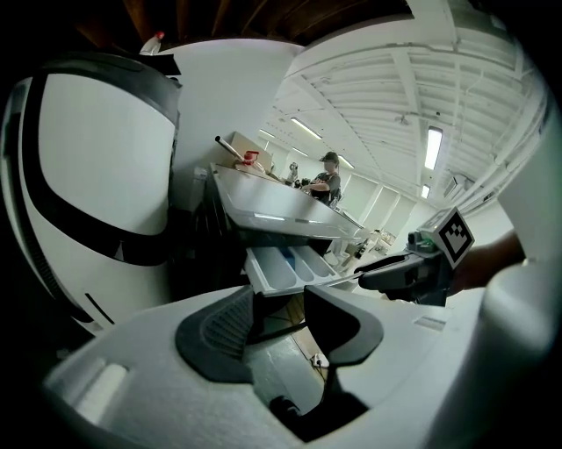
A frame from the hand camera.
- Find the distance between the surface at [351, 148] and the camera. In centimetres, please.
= 388.2
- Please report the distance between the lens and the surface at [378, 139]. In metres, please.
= 2.493
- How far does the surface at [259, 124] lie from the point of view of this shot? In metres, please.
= 1.367
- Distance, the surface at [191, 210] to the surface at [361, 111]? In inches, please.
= 126.6
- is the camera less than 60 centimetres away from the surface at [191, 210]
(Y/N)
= N
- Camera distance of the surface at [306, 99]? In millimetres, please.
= 2268
